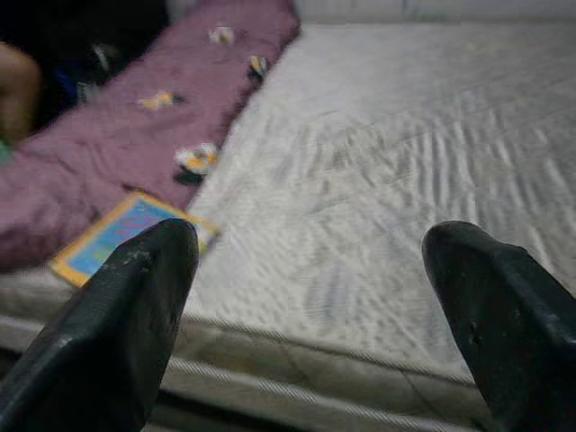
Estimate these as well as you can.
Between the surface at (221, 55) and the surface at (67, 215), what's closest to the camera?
the surface at (67, 215)

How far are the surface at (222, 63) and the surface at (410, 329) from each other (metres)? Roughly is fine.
0.97 m

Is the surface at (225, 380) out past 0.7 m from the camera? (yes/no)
no

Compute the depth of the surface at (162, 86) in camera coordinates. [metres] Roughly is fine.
1.03 m

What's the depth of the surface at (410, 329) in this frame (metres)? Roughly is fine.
0.45 m

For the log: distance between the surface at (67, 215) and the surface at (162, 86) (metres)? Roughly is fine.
0.59 m

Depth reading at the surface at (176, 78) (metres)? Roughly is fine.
1.07 m

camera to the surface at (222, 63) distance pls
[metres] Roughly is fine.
1.12 m

